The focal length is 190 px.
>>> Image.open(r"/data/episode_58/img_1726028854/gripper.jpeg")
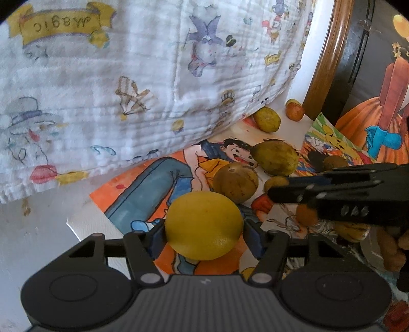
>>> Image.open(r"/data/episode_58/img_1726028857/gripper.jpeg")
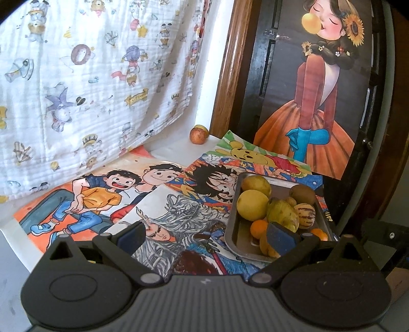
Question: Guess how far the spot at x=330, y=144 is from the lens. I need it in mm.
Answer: 877 mm.

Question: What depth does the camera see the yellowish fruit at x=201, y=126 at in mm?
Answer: 720 mm.

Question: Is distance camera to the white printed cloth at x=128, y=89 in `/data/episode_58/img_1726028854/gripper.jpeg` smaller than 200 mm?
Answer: Yes.

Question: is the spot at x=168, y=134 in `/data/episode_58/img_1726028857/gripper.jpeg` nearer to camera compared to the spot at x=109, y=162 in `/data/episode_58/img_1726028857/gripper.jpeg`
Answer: No.

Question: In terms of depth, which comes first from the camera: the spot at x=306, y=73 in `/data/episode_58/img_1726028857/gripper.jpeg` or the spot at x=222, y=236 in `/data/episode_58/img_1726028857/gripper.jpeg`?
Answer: The spot at x=222, y=236 in `/data/episode_58/img_1726028857/gripper.jpeg`.

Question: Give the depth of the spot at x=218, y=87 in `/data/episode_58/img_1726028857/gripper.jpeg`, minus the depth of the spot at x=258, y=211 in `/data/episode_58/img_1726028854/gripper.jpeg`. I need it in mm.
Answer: 486 mm.

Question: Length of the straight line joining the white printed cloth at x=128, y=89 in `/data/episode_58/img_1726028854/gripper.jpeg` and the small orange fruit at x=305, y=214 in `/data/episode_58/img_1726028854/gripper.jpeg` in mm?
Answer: 223 mm.

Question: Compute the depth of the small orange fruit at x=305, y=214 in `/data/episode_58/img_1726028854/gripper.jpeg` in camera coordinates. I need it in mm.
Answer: 202 mm.

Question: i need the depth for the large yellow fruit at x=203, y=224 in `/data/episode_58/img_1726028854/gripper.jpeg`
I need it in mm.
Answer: 118 mm.

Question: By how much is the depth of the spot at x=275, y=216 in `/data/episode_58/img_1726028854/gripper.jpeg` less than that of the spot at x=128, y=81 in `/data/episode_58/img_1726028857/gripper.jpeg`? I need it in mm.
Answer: 104 mm.

